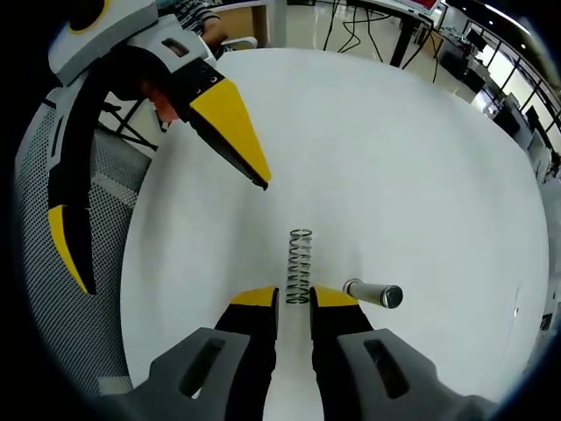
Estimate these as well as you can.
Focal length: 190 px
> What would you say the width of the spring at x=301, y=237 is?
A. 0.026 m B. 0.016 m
B. 0.016 m
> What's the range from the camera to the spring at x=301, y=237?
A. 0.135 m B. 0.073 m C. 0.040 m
A. 0.135 m
